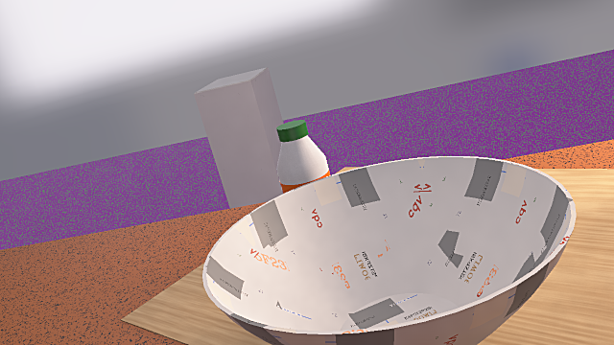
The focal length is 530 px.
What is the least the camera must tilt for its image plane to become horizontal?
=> Approximately 73°
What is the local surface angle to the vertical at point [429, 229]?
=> Approximately 41°
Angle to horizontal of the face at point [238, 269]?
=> Approximately 57°
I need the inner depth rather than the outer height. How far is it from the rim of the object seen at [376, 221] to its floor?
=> Approximately 9.1 cm
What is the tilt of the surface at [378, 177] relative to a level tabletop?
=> Approximately 65°
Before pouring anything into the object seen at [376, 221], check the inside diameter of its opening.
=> Approximately 24.3 cm
